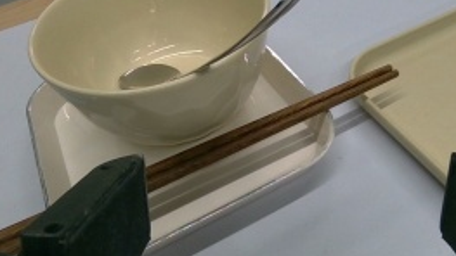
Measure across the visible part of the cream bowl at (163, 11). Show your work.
True span ≈ 11.2 cm
Edge pixels: (30, 51), (262, 51)
Span in the image = 262 - 30 = 232 px
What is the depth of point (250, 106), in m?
0.235
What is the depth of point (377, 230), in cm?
18.0
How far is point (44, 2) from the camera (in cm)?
38.8
